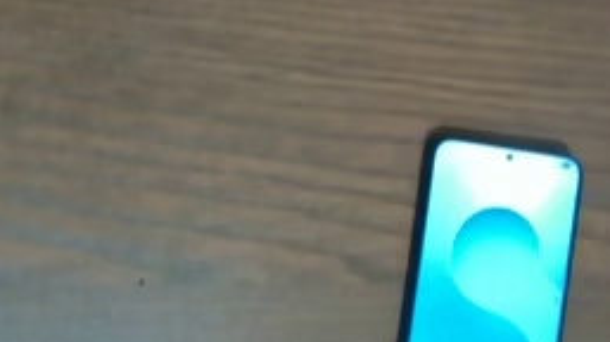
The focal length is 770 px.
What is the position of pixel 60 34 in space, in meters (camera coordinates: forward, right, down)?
(0.302, -0.099, -0.056)

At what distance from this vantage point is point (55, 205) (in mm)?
303

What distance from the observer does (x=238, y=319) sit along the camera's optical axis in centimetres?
33.2

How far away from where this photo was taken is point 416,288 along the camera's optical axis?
0.353 meters

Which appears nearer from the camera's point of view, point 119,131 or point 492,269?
point 119,131

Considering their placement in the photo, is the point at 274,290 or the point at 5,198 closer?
the point at 5,198

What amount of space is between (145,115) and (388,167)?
0.111m

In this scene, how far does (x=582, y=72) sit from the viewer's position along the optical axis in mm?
392

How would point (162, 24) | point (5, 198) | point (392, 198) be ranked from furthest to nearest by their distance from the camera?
point (392, 198)
point (162, 24)
point (5, 198)

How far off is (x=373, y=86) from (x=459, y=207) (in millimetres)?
65

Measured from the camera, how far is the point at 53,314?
0.303 metres

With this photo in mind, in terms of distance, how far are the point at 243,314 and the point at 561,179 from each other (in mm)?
158

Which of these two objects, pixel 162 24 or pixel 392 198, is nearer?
pixel 162 24

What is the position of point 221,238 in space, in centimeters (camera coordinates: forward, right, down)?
(32.9, -3.6, 2.9)

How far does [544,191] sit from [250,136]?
137 millimetres

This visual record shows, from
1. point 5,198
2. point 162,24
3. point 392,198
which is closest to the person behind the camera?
point 5,198

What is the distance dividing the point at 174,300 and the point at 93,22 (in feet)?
0.396

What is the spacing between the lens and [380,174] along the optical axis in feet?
1.164

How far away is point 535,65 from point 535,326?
119 millimetres

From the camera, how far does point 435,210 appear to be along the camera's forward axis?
35.5 centimetres

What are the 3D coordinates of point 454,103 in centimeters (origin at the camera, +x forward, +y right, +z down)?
(36.8, 6.5, -3.1)

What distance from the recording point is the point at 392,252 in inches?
14.08

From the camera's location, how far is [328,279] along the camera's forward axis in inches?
13.64
